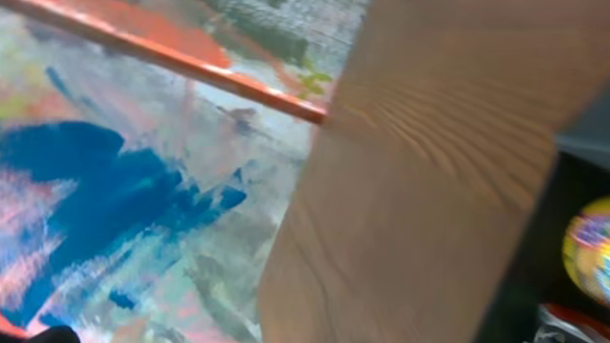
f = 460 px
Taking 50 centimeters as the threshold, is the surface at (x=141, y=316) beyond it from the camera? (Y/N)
Y
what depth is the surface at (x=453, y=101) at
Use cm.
47.7 centimeters
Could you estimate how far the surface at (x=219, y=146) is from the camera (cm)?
94.0 centimeters
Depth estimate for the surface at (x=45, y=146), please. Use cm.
88.3 centimeters
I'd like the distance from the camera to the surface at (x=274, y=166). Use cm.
97.0 centimeters
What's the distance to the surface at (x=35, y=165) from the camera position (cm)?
88.9 centimeters
